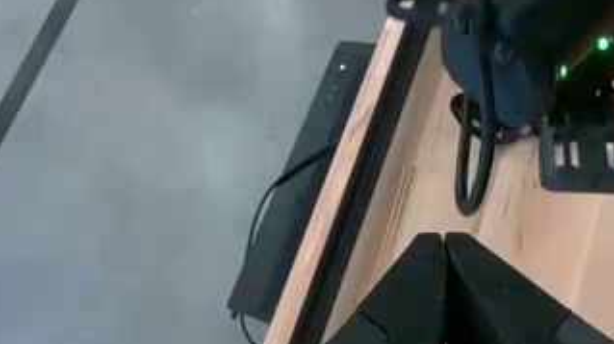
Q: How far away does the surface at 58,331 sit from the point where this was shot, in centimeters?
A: around 157.9 centimeters
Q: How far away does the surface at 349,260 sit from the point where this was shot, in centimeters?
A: around 52.5 centimeters
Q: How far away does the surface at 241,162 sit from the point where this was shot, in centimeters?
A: around 158.3 centimeters
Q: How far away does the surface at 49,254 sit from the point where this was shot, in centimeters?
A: around 165.7 centimeters
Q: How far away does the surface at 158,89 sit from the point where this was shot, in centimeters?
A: around 172.5 centimeters
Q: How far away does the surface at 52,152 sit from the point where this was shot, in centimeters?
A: around 175.7 centimeters
